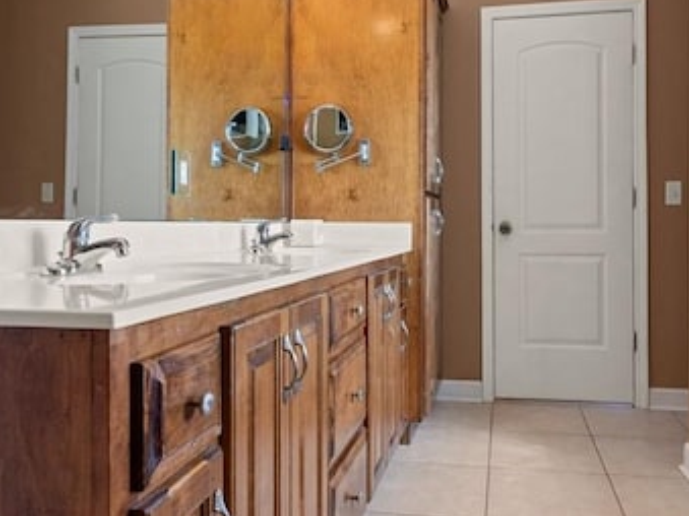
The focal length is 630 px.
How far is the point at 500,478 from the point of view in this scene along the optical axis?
7.00 ft

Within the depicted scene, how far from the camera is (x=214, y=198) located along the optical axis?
6.79ft

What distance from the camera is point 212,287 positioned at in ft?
2.83

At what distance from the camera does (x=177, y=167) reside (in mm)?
1847

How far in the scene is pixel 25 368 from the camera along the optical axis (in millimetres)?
657

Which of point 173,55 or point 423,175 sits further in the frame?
point 423,175

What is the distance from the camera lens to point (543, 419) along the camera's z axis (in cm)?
276

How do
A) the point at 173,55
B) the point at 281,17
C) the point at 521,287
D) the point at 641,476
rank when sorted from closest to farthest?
the point at 173,55 → the point at 641,476 → the point at 281,17 → the point at 521,287

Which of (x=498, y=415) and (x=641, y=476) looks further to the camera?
(x=498, y=415)

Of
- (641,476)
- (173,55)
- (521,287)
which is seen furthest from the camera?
(521,287)

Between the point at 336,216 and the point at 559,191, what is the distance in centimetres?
113

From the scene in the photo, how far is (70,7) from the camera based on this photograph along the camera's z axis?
1.36 meters

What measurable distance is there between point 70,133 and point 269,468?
0.84 m

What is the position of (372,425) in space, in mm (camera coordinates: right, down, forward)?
(88, 473, 1803)

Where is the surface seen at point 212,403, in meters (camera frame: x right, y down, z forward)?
(-0.17, 0.19, 0.84)

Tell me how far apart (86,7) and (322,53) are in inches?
53.1

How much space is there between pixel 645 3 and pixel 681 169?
32.2 inches

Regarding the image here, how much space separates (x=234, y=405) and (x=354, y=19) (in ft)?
6.83

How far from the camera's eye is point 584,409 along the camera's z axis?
2.90 meters

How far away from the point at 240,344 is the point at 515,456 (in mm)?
1738

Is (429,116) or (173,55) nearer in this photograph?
(173,55)

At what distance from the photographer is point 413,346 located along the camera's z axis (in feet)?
8.56

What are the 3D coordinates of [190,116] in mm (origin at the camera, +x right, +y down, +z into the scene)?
(-455, -427, 1911)
